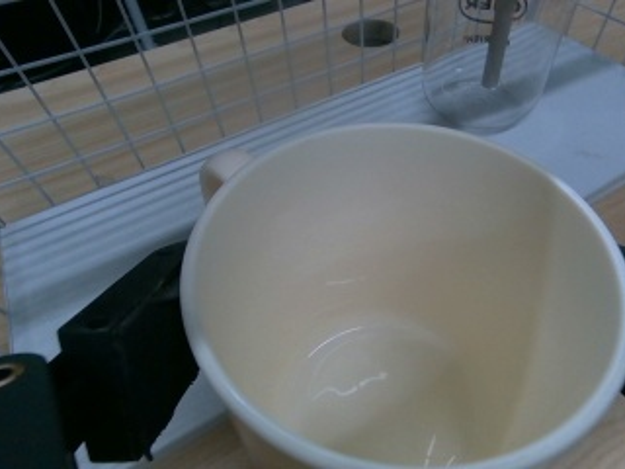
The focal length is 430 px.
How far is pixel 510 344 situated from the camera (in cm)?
9.7

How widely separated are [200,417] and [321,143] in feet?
0.398

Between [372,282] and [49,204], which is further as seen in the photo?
[49,204]

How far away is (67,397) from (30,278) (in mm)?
177

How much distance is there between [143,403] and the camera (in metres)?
0.071

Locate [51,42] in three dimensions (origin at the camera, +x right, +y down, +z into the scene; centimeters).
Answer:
(-64.7, -48.0, 111.2)

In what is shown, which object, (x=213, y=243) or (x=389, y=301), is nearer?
(x=213, y=243)

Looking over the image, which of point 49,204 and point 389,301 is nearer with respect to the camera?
point 389,301

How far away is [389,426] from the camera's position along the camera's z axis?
11.4 centimetres

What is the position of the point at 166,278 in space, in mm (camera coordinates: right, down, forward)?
(-26, 8, 79)

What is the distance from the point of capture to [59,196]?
10.61 inches

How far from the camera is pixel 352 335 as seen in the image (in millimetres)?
138

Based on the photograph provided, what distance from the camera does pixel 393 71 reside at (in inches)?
11.87

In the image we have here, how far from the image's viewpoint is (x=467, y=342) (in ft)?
0.389

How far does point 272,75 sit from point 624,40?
0.288 metres

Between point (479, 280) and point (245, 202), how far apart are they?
2.51 inches

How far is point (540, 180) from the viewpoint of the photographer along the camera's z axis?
8.7cm

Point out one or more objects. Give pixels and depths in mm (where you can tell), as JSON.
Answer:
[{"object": "clear glass", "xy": [489, 63]}, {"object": "cream mug", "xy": [405, 301], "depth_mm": 133}]
